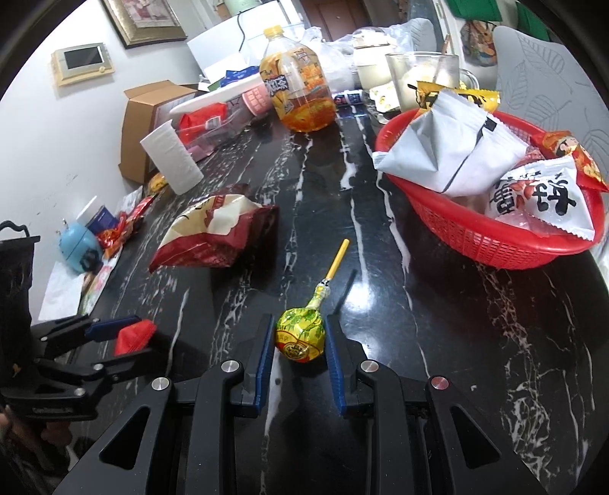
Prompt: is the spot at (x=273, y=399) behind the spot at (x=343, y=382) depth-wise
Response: yep

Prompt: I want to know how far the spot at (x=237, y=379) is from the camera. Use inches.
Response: 2.9

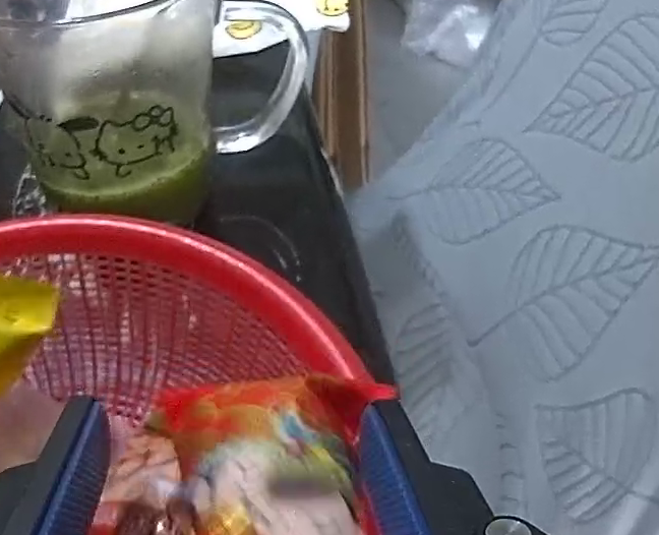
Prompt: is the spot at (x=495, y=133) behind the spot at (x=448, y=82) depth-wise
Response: nope

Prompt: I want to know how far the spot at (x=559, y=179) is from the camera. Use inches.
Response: 16.0

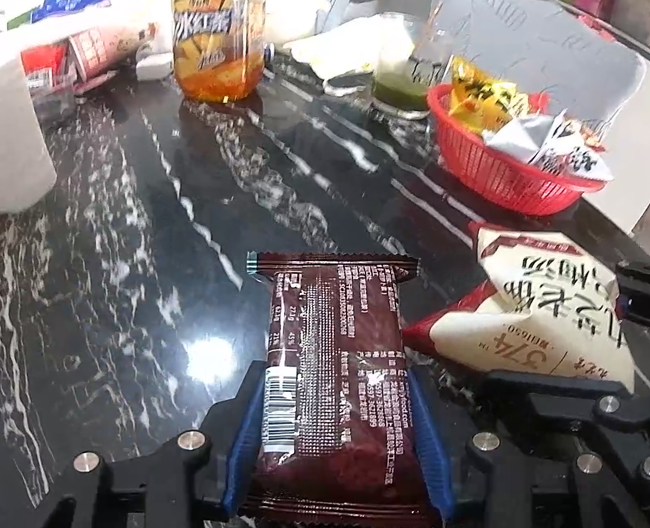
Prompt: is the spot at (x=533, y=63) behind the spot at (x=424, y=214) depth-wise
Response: yep

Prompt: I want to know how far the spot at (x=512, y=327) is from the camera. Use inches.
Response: 4.0

